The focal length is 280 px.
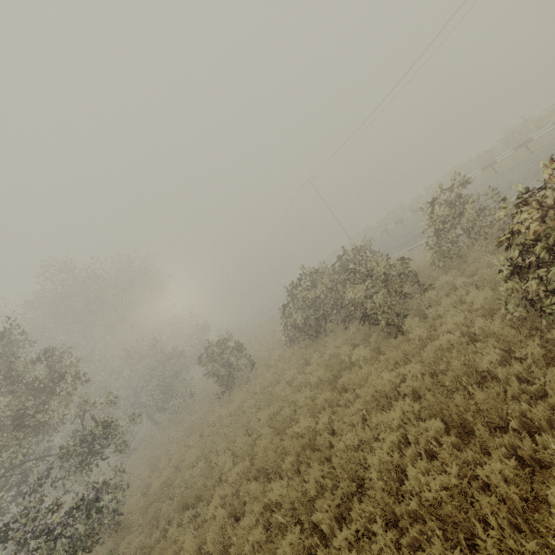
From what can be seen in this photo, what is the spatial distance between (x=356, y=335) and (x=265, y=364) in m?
8.29

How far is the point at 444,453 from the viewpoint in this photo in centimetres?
440

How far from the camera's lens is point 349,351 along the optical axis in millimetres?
10484

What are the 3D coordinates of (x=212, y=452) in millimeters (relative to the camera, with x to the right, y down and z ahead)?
(-2745, 7423, 11789)

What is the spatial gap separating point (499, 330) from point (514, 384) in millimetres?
1114

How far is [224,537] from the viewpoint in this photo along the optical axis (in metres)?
6.75

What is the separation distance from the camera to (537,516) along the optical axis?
11.3 feet

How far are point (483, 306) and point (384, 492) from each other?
523cm

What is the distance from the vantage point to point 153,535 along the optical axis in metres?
8.89

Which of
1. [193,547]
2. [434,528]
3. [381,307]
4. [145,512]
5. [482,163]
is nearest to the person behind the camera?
[434,528]

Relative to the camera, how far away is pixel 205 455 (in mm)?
11281

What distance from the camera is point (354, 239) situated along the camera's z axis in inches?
1359

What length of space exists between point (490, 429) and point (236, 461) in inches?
324

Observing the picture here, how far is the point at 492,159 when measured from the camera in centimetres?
2091

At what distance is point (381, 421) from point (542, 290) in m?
3.95

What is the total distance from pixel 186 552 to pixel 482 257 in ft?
39.7

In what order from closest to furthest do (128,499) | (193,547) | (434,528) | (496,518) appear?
(496,518), (434,528), (193,547), (128,499)

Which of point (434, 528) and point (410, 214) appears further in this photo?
point (410, 214)

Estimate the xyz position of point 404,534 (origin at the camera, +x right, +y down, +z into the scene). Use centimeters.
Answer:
(192, 389, 420)

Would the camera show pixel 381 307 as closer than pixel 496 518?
No

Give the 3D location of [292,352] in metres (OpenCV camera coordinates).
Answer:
(0.87, 4.31, 15.96)

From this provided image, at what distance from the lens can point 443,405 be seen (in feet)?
16.5

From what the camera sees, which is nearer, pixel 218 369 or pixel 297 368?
pixel 297 368
